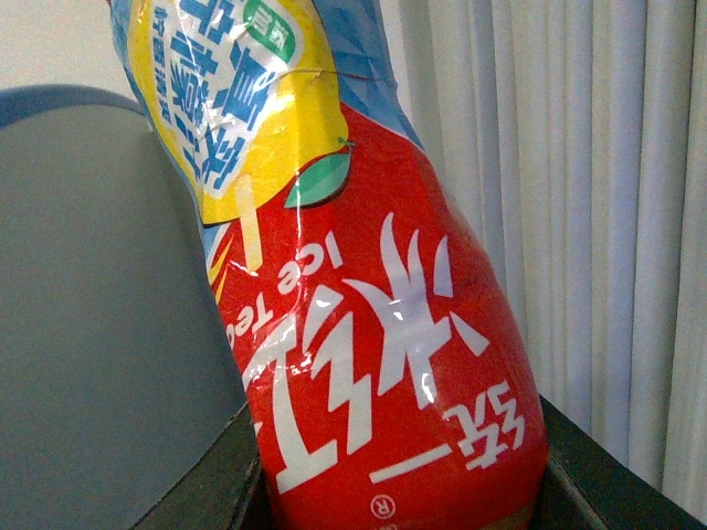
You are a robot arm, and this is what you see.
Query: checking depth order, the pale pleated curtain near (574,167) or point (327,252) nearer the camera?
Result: Point (327,252).
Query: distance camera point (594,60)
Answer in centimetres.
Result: ~35.4 cm.
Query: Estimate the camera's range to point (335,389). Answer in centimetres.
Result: ~6.3 cm.
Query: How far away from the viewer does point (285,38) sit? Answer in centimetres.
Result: ~6.8 cm.
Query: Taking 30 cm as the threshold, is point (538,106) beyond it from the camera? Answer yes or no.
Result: Yes.
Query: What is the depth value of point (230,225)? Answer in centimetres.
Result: ~7.0 cm.
